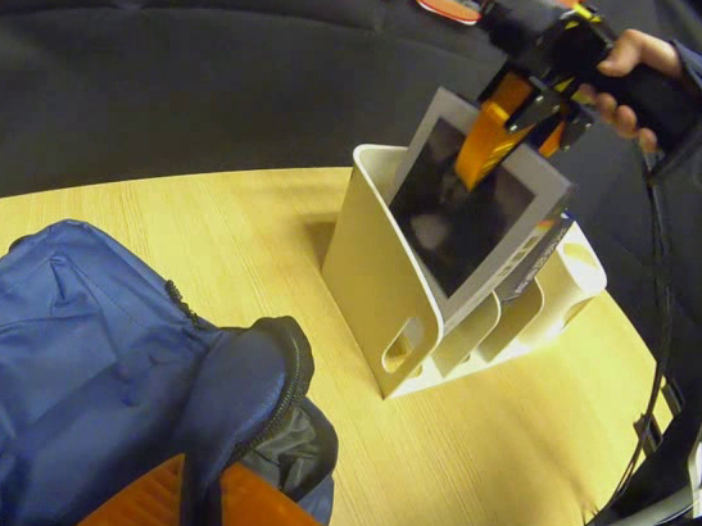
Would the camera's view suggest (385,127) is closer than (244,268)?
No

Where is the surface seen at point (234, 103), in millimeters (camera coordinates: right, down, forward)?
(-144, -257, 522)

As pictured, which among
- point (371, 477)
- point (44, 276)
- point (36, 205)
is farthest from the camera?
point (36, 205)

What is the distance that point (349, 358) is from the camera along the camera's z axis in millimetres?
447

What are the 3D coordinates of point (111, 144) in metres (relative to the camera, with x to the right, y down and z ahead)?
(-0.314, -0.197, 0.476)

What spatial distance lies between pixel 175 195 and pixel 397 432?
0.468m

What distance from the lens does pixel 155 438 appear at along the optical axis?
228mm

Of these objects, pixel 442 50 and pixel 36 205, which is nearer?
pixel 36 205

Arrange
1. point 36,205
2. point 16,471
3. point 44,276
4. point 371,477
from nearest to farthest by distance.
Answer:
point 16,471 → point 44,276 → point 371,477 → point 36,205

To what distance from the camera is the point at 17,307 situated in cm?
24.0

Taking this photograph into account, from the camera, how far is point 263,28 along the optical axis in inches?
17.34

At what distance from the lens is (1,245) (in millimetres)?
380

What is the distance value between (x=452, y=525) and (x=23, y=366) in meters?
0.436

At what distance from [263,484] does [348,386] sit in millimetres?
316

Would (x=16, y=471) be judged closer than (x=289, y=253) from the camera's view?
Yes

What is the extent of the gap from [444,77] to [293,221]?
39.7 cm

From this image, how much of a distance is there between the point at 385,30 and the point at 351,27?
0.061m

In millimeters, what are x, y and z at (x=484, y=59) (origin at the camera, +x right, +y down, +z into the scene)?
(275, -393, 622)

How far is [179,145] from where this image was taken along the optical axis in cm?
53.7

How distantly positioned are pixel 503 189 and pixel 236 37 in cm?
37.2

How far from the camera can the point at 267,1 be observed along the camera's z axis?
16.08 inches

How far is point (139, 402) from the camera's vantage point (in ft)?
0.801

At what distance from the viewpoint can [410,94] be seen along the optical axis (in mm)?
652
